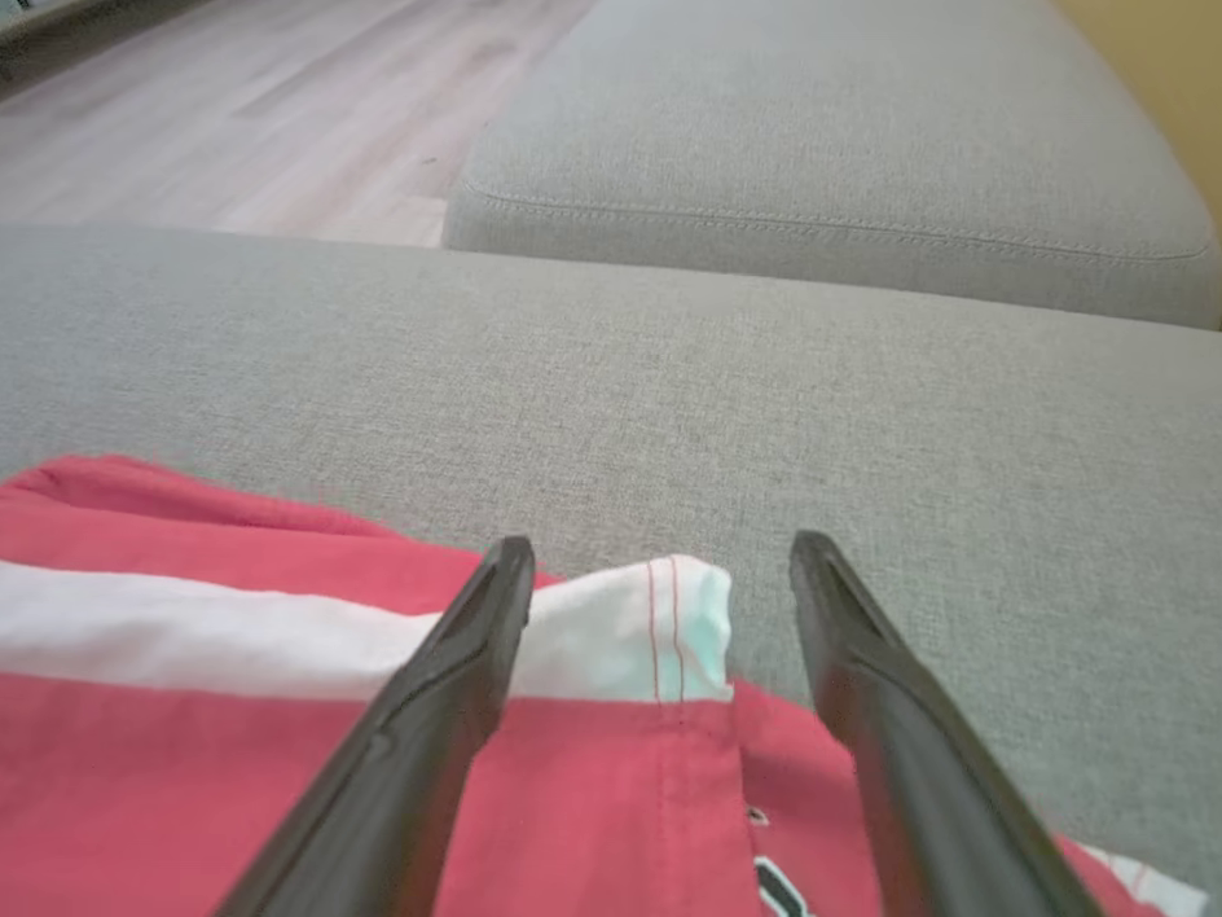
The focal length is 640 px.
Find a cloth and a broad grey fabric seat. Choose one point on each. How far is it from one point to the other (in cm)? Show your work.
Cloth: pixel (117, 633), depth ≈ 12.1 cm
Broad grey fabric seat: pixel (865, 135), depth ≈ 42.6 cm
Gap in the image plane ≈ 37.0 cm
Depth gap = 42.6 - 12.1 = 30.5 cm
Straight-line distance = √(gap in the image plane² + depth gap²) = √(37.0² + 30.5²) = 48.0 cm
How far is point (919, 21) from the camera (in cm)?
55.5
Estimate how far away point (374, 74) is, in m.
1.559
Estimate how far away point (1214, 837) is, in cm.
13.7
